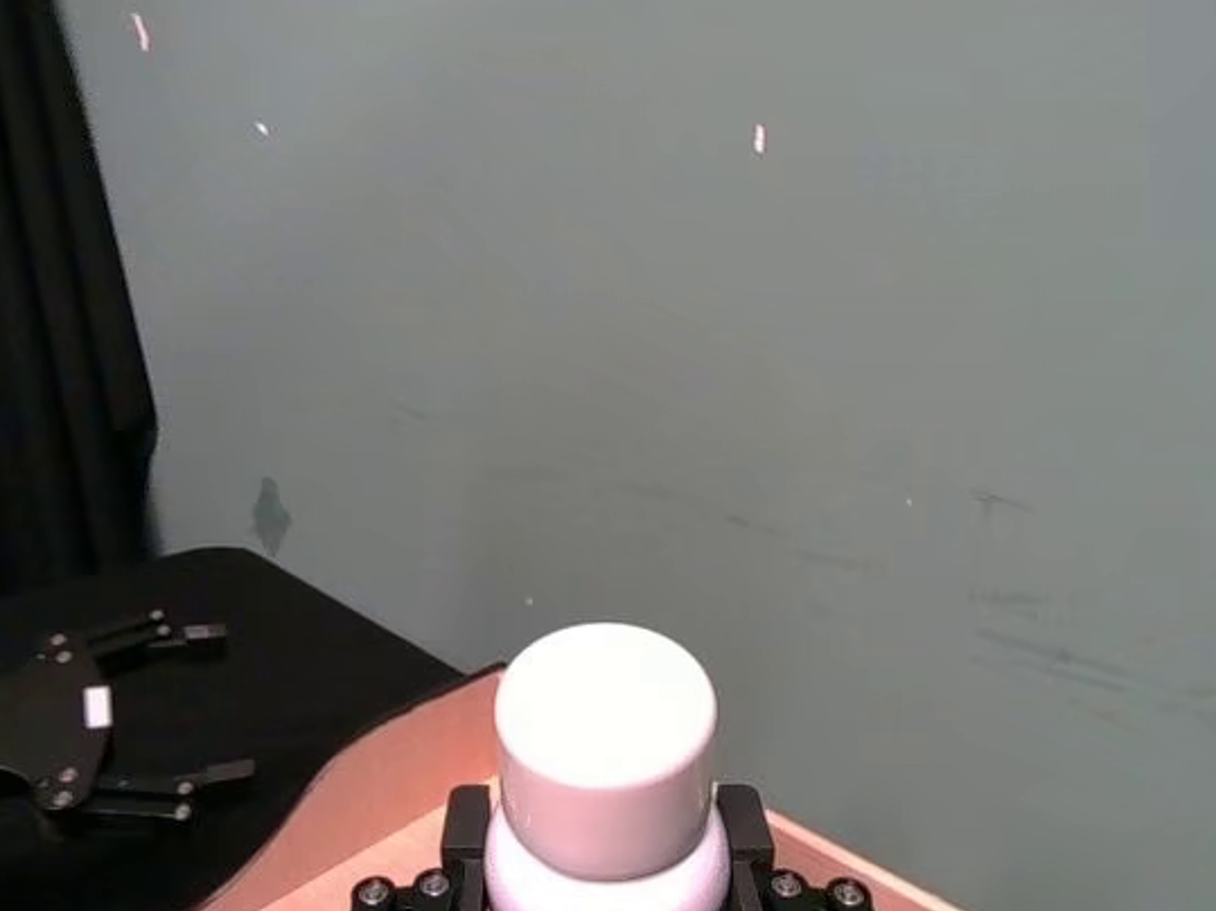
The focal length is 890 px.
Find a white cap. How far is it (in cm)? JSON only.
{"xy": [605, 709], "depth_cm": 13.5}
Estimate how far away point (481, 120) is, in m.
0.515
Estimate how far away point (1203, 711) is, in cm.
34.1
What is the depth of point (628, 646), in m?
0.144
